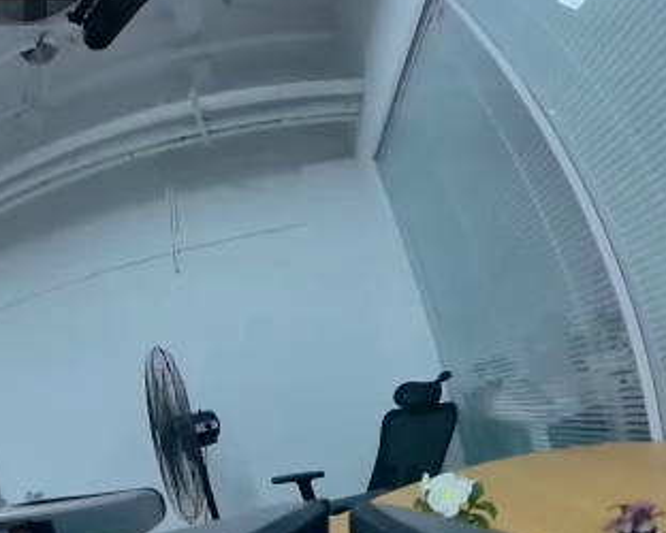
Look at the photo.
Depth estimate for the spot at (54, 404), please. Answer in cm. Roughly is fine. Approximately 157cm
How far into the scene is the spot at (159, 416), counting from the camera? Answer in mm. Approximately 1239mm
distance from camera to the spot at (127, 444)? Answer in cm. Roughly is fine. Approximately 152cm
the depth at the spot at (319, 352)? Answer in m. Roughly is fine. Approximately 1.79m
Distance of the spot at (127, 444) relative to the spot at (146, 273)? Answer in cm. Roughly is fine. Approximately 106cm
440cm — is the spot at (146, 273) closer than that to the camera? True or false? True
